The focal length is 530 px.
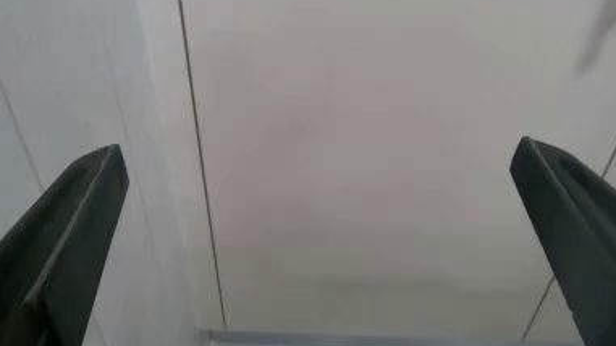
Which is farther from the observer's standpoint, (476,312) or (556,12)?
(476,312)

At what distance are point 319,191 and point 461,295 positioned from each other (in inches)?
9.70

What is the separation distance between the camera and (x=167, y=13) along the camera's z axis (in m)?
0.402

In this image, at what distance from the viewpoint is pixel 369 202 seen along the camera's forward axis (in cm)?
54.5

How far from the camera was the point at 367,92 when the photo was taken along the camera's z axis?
1.519ft

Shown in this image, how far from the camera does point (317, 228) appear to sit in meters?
0.567

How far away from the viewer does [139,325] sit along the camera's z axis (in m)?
0.421

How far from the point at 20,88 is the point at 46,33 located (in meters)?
0.036

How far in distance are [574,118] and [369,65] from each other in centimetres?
20.0

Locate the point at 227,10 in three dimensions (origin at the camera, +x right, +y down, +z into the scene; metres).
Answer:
(-0.063, -0.125, 0.404)

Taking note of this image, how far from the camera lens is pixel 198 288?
62.3cm

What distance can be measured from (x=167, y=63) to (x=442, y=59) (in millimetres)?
227

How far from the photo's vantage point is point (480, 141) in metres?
0.500

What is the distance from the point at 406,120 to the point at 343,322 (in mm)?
313

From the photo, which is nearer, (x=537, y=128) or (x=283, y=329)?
(x=537, y=128)

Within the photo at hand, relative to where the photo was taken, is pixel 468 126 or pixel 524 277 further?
pixel 524 277

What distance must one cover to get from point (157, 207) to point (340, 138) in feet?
0.579

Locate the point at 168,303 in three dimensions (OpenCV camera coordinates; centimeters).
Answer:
(-13.7, 12.8, 50.8)

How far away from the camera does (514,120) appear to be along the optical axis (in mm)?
486

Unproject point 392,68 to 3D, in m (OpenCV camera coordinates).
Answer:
(0.070, -0.088, 0.449)

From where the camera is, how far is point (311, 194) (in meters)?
0.534
